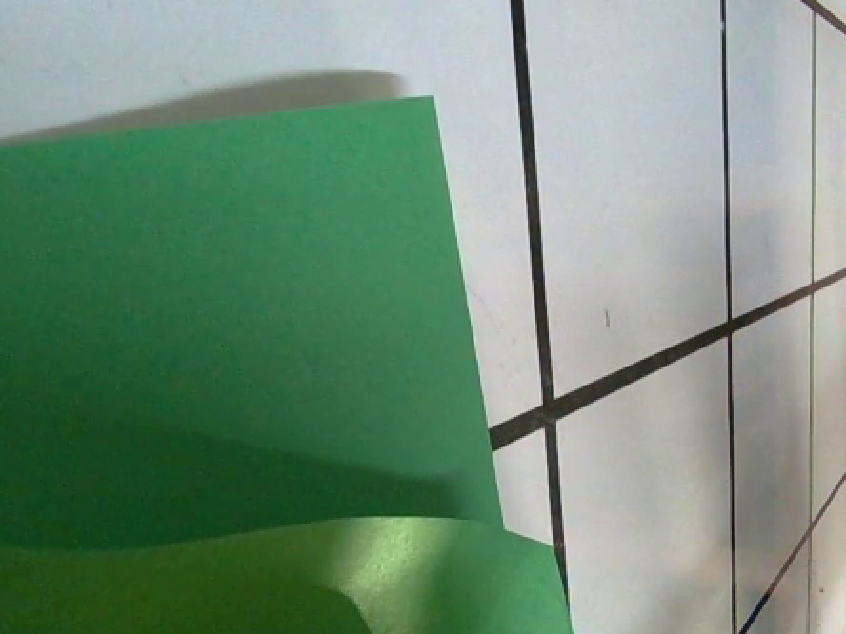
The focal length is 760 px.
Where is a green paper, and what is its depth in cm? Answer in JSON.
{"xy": [159, 336], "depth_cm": 7.0}
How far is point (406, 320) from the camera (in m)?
0.099
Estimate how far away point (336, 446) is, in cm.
8.9
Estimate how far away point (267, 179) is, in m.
0.080
